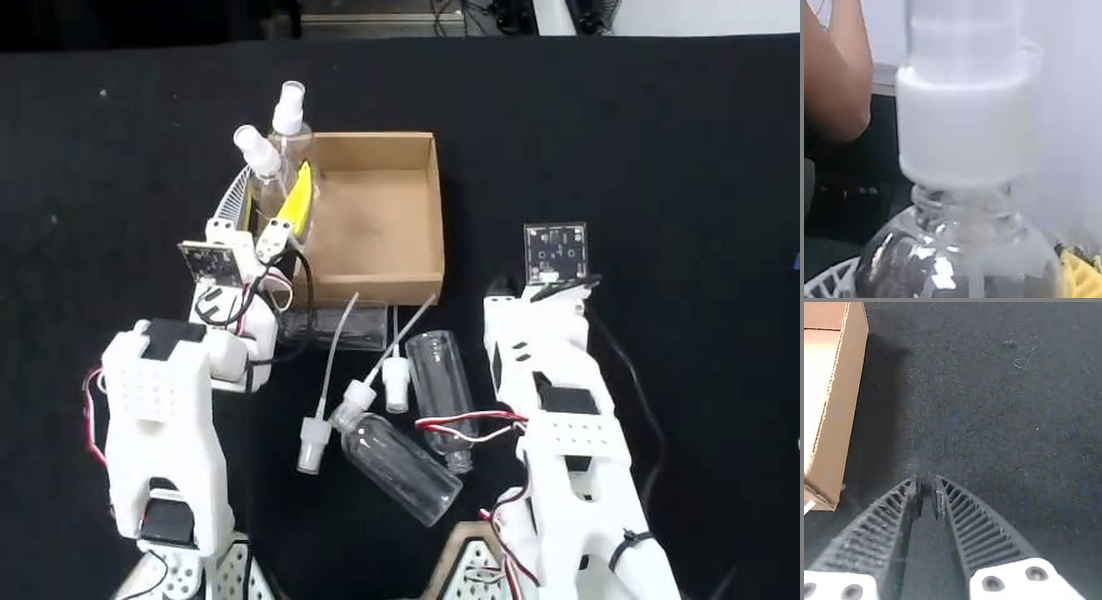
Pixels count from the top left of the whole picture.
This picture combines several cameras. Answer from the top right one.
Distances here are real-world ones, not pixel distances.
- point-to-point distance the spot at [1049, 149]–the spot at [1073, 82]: 0.6 feet
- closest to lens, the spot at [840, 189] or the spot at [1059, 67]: The spot at [1059, 67]
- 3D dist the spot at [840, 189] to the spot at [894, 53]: 1.9 feet
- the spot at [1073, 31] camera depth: 4.8 feet
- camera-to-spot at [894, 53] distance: 6.9 feet
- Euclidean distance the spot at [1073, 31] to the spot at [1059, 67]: 0.3 feet
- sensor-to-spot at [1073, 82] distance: 4.7 feet
